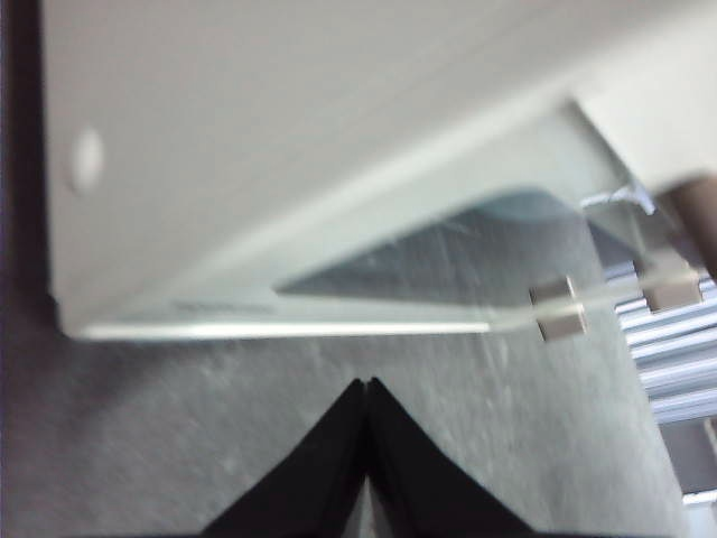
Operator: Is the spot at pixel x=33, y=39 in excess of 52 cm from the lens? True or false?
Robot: false
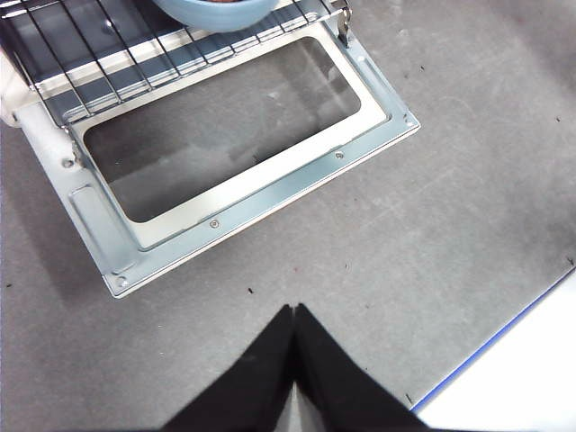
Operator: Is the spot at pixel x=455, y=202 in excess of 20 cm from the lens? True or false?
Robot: true
